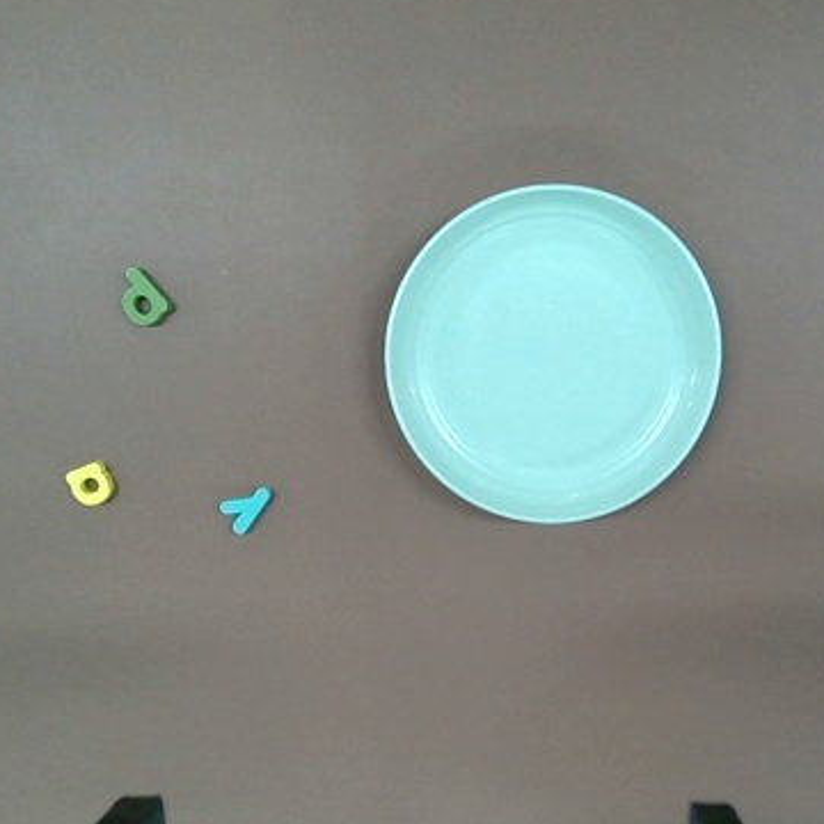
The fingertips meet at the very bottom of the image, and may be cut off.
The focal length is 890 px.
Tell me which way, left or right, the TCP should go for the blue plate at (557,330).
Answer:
Should be right.
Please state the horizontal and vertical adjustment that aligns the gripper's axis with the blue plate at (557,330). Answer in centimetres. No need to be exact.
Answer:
The gripper should go 5cm right and 12cm up.
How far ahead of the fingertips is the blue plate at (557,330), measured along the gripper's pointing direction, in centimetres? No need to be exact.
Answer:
I'd say 39cm.
